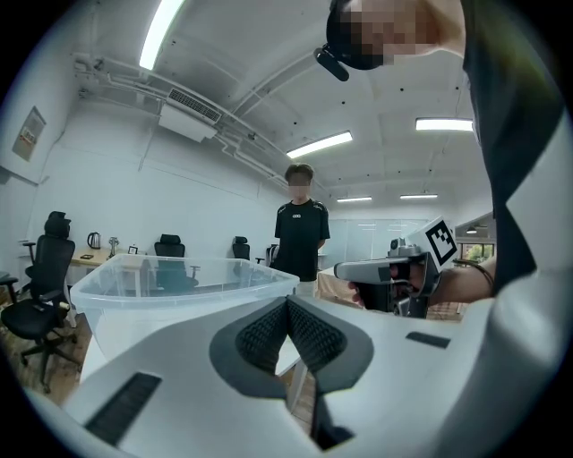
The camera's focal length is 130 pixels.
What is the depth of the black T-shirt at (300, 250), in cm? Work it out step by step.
Actual size ≈ 61.9 cm
Opposite edges: (299, 277), (303, 204)
Apparent size = √((303 − 299)² + (277 − 204)²) = 73 px
Depth = focal length × actual size / apparent size = 130 × 61.9 / 73 = 110.2 cm
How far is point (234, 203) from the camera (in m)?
2.946
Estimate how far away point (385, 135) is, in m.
2.347
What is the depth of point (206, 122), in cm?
167.6
